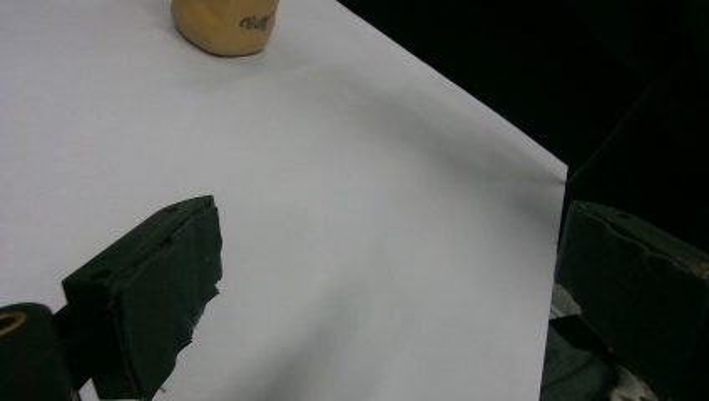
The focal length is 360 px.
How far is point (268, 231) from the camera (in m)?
0.200
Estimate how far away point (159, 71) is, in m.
0.255
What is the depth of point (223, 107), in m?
0.258
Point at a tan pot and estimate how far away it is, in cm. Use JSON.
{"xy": [224, 25], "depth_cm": 28.3}
